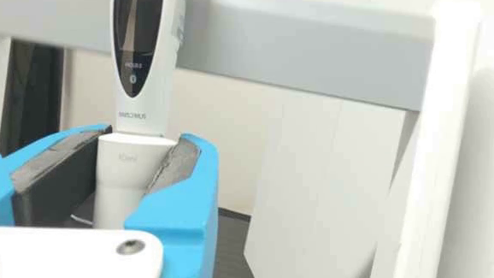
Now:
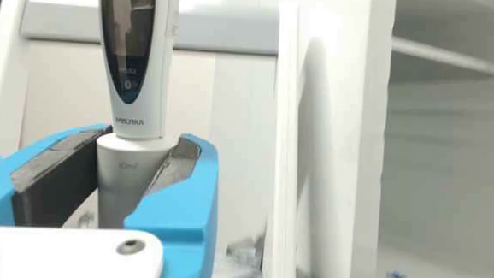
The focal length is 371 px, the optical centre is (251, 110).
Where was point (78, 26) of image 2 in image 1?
[71, 23]
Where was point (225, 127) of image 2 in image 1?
[293, 134]
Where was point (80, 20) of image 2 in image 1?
[76, 14]
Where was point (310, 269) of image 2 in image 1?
out of view
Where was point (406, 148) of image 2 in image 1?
out of view
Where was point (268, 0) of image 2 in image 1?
out of view
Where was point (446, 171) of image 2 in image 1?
out of view
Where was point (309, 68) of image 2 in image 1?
[464, 124]
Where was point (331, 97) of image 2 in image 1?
out of view
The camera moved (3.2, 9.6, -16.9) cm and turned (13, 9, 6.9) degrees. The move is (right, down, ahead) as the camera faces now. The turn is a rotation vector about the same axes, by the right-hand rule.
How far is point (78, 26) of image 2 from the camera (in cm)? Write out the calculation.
In image 1: (71, 23)
Lens distortion: small
With the camera's turn undone = (71, 23) rotated by (-13, -9, -6.9) degrees = (-8, 132)
Parallax in y = 132 - 26 = 106 px
Pixels from centre = 132 - 110 = 22 px
Depth = (focal length × move down - pixels from centre × move ahead) / parallax = (371 × 9.6 - 22 × (-16.9)) / 106 = (3561.6 - (-371.8)) / 106 = 3933.4 / 106 = 37.1 cm
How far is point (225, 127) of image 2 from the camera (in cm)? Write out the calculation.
In image 1: (293, 134)
Lens distortion: small
With the camera's turn undone = (293, 134) rotated by (-13, -9, -6.9) degrees = (243, 219)
Parallax in y = 219 - 127 = 92 px
Pixels from centre = 219 - 110 = 109 px
Depth = (focal length × move down - pixels from centre × move ahead) / parallax = (371 × 9.6 - 109 × (-16.9)) / 92 = (3561.6 - (-1842.1)) / 92 = 5403.7 / 92 = 58.7 cm
